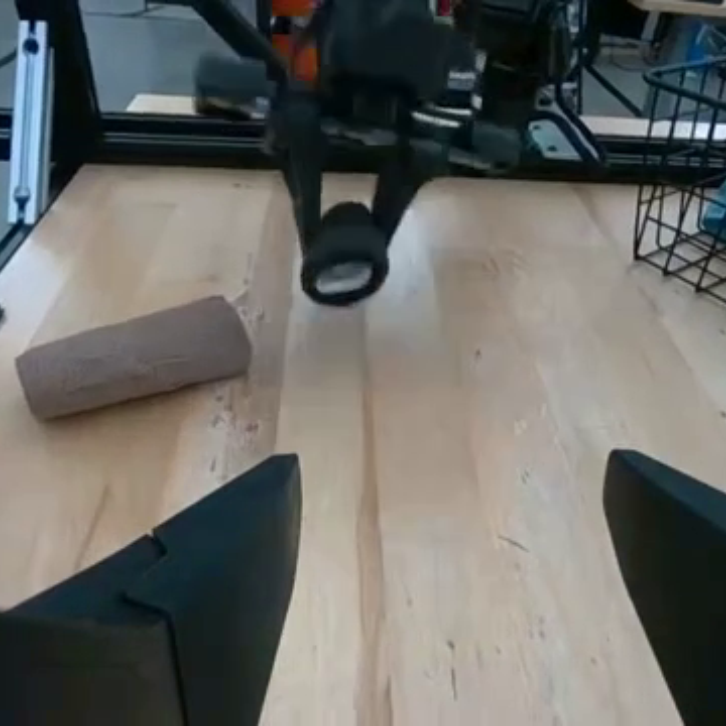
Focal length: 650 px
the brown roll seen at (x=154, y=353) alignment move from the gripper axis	12.5 centimetres to the left, 5.0 centimetres down
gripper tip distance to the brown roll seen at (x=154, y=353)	24.4 centimetres
